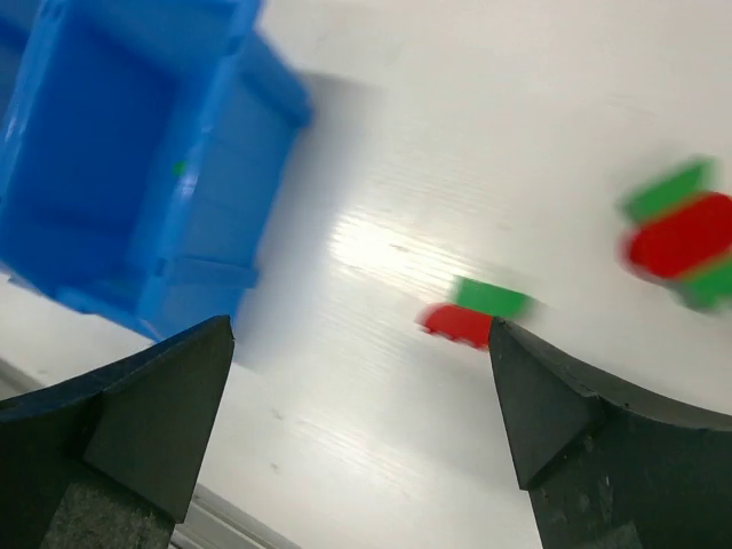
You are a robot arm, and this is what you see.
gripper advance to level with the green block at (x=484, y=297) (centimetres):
9
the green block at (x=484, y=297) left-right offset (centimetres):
7 to the right
